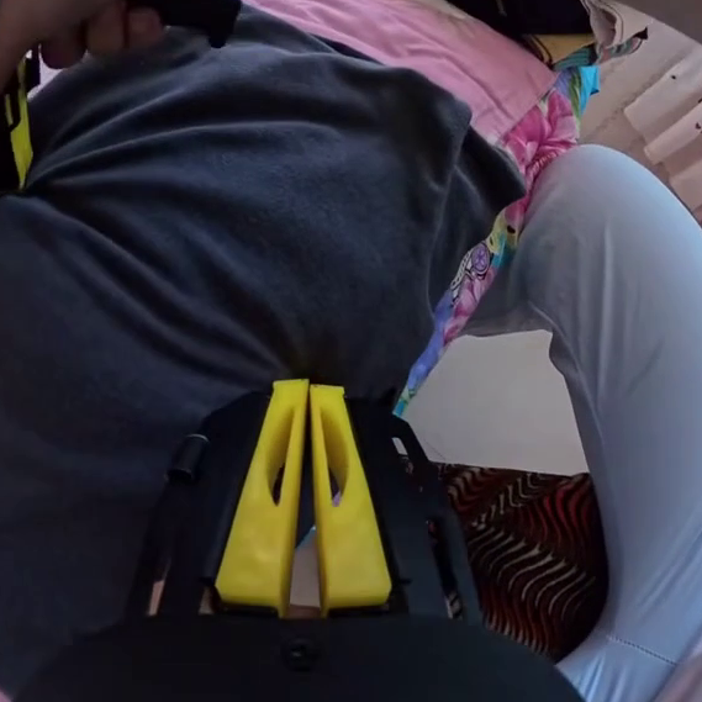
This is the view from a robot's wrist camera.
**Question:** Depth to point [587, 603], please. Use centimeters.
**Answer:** 20.3

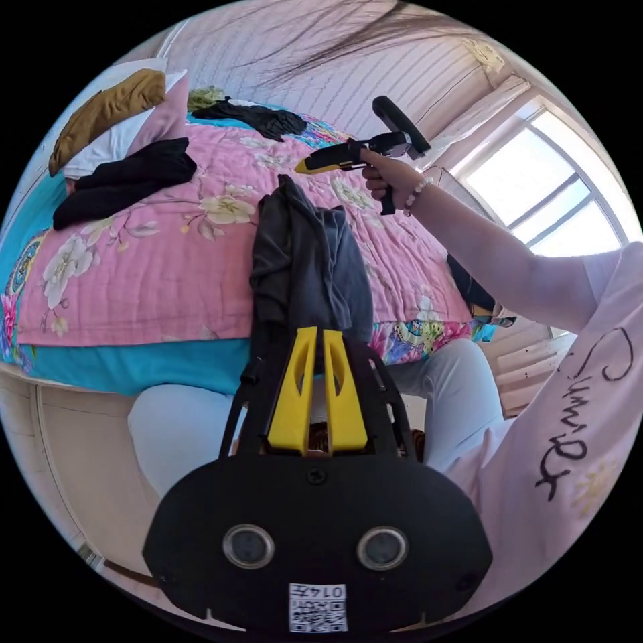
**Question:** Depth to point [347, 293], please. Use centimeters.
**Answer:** 29.3

